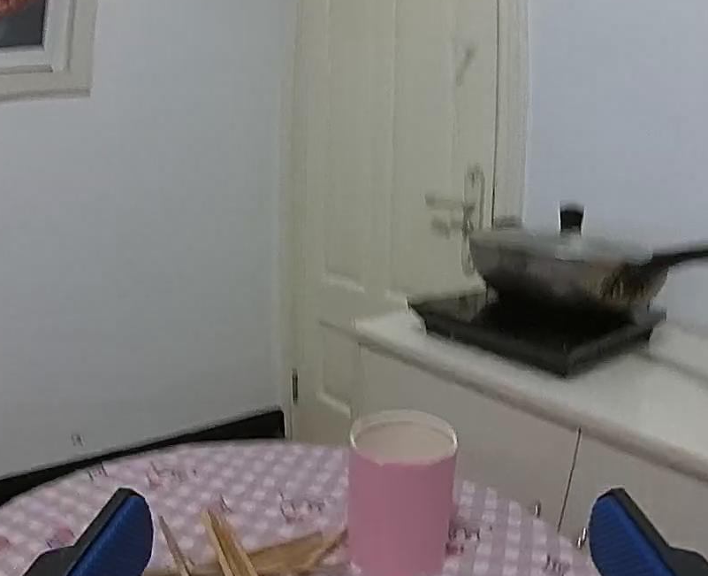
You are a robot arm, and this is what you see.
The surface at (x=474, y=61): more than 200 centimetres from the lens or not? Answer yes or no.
no
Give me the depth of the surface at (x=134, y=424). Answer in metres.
1.701 metres
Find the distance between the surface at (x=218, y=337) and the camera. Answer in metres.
1.851 metres
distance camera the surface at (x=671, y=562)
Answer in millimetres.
78 millimetres
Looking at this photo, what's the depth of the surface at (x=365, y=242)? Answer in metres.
1.568 metres
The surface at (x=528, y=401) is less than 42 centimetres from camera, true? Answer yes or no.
no
